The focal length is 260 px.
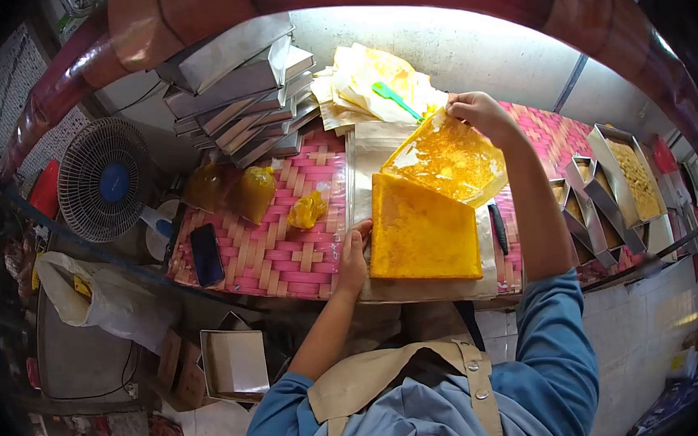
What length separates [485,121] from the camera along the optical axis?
28.7 centimetres

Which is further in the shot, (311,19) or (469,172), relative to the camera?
(311,19)

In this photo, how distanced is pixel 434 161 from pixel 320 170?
11.02 inches

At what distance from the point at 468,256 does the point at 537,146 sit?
18.79 inches

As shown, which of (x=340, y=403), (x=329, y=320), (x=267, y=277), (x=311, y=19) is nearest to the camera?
(x=340, y=403)

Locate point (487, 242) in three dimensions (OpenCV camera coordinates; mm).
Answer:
(294, 52, 484)

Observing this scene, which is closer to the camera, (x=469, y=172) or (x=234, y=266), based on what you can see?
(x=469, y=172)

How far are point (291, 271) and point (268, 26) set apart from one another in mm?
472

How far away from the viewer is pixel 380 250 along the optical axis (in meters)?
0.473

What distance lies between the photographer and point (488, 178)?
411mm

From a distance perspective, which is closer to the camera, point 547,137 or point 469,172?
point 469,172

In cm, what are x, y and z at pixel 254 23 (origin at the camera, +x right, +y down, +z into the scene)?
(-15.4, -31.9, 30.5)

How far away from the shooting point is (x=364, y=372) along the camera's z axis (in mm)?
291

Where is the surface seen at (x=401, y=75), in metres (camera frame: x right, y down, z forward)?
(0.153, -0.420, 0.653)

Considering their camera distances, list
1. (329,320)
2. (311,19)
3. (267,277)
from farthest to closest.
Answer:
(311,19)
(267,277)
(329,320)

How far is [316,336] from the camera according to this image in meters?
0.389

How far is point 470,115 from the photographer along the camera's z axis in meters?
0.293

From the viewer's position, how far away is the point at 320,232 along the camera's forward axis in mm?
535

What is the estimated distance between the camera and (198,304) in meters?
1.056

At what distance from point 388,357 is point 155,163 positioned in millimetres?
1739

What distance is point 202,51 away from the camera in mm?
279

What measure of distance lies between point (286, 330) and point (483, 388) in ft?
2.494

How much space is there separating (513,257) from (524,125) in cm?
46.3
